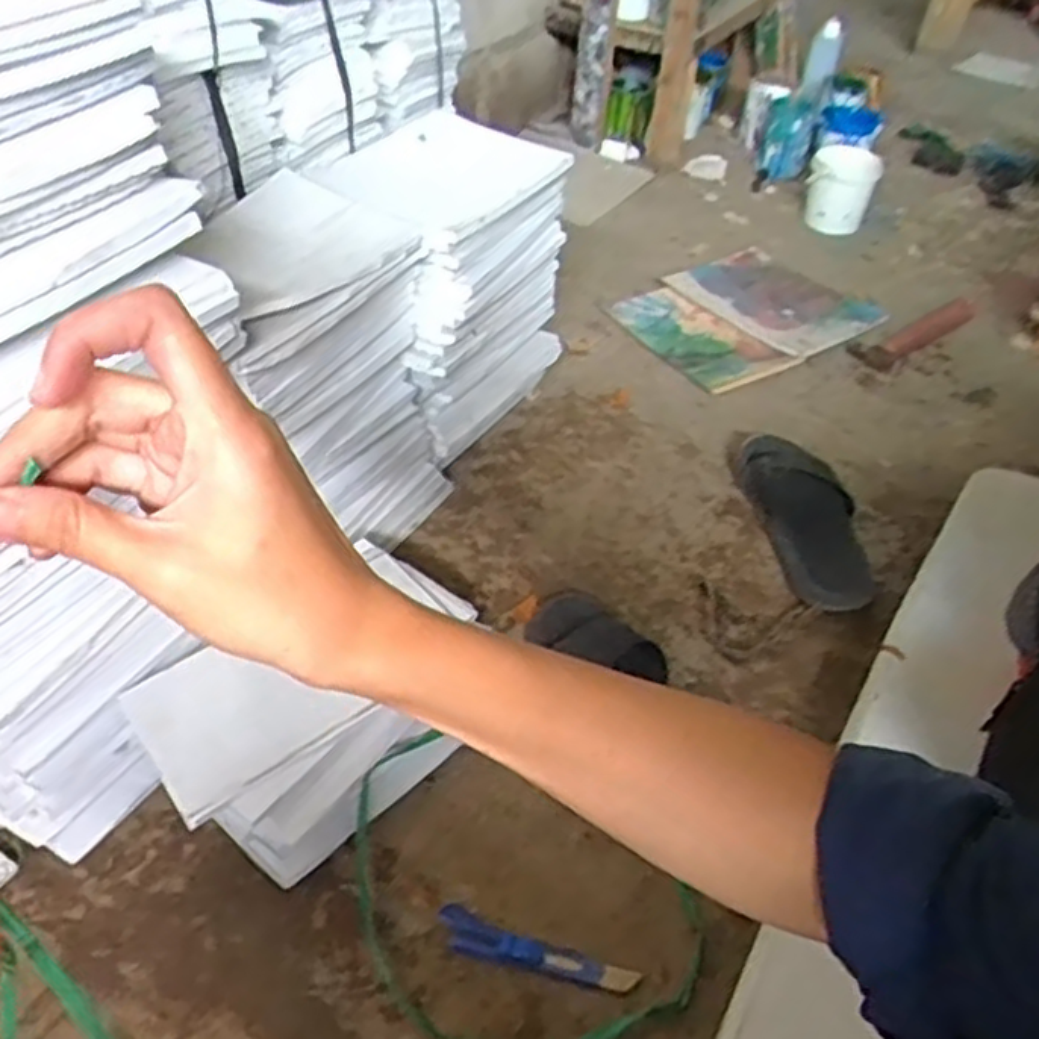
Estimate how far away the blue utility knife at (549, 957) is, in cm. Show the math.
Opposite edges: (439, 918), (631, 991)
Real span across the line of sight ≈ 16.0 cm
Span in pixels = √((631 − 439)² + (991 − 918)²) = 205 px
Focal length ≈ 920 px
Distance from the camera = focal length × real span ÷ span in pixels = 920 × 16.0 ÷ 205 = 71.8 cm
